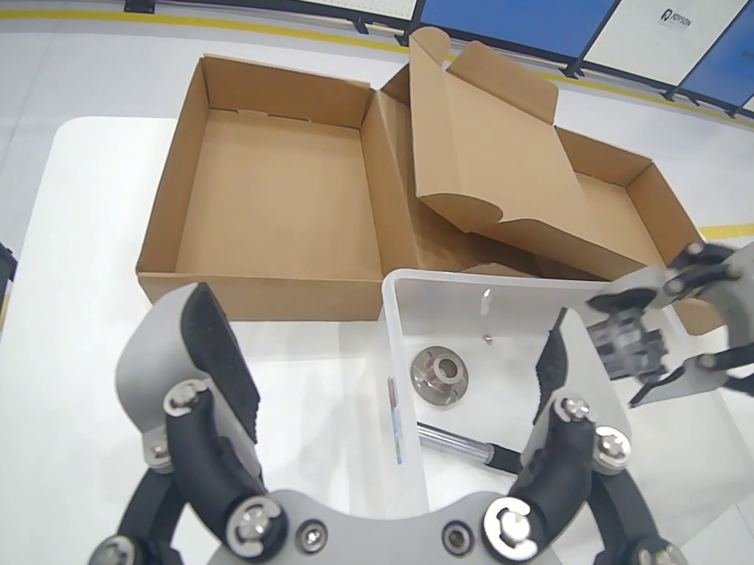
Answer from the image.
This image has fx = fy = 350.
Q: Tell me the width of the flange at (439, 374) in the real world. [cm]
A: 5.7 centimetres wide.
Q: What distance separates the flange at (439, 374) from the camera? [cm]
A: Roughly 32.2 centimetres from the viewpoint.
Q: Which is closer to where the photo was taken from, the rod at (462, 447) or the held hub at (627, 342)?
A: The nearer one is the held hub.
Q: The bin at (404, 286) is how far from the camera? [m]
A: Maybe 0.276 metres.
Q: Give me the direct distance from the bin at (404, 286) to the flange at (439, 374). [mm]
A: 100 millimetres
